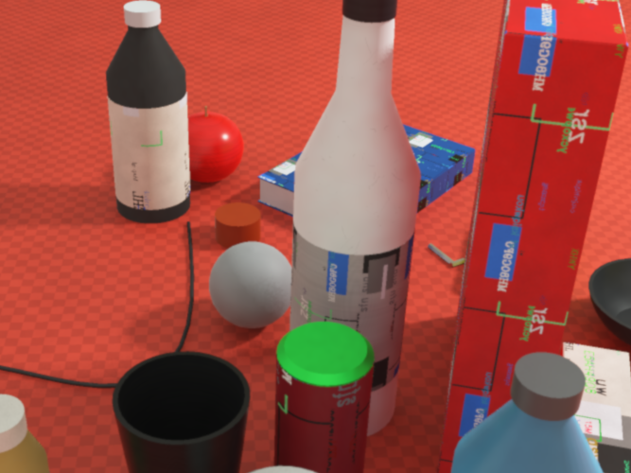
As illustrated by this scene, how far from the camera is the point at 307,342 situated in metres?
0.517

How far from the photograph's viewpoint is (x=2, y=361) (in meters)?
0.695

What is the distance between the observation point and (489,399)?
0.546m

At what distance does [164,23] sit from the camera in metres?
1.307

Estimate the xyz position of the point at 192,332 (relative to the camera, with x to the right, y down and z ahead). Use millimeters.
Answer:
(-95, 74, 734)

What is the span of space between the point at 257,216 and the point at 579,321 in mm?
284

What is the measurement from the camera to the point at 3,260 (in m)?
0.806

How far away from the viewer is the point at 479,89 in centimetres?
115.2

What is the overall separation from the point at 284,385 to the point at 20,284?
1.162ft

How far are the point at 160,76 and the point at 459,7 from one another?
72.6 centimetres

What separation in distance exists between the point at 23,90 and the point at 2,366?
508mm

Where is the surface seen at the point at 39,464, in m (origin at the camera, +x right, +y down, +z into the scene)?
(-0.145, 0.120, 0.495)

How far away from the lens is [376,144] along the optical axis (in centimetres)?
54.0

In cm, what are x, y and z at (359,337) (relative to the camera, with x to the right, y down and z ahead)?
(2.4, 5.5, 52.3)

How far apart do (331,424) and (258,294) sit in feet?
0.678

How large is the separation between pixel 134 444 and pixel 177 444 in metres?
0.026

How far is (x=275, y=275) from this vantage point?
0.707m

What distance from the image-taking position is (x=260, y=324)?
719mm
